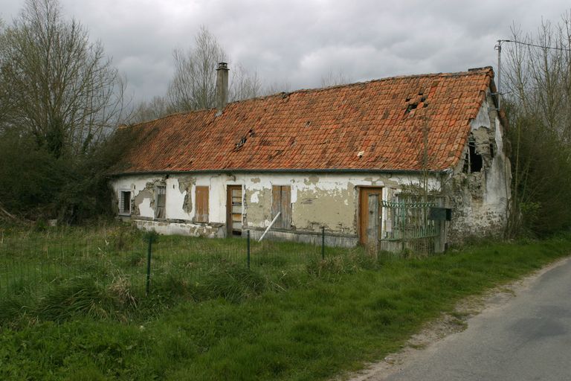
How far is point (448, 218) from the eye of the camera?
1208cm

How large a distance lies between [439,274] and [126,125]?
72.3 ft

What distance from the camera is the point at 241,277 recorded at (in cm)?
784

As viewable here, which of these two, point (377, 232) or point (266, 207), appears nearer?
point (377, 232)

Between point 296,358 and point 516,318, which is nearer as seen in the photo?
point 296,358

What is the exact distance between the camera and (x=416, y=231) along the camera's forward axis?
469 inches

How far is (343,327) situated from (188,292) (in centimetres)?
235

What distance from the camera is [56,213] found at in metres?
21.2

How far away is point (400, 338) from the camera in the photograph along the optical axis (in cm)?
641

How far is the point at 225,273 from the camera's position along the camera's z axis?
25.8 ft

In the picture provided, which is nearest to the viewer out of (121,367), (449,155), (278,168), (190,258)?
(121,367)

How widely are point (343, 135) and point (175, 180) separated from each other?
7583 millimetres

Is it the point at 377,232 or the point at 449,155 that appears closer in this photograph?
the point at 377,232

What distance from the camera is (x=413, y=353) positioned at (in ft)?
19.2

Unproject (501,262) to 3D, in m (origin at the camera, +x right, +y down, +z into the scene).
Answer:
(5.15, 1.71, 11.70)

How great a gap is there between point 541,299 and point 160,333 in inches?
260

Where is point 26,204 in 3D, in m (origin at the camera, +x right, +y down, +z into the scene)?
(-10.87, 0.58, 20.58)

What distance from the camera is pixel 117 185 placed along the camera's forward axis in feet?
77.3

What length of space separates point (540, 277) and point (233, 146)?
11.9m

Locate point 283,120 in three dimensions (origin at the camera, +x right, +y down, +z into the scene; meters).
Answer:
(-0.07, -2.66, 18.77)

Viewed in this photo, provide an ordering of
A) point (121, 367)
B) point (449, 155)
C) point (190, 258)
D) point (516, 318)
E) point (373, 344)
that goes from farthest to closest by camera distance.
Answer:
point (449, 155), point (190, 258), point (516, 318), point (373, 344), point (121, 367)

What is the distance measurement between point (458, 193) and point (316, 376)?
9975mm

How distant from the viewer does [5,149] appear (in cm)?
1933
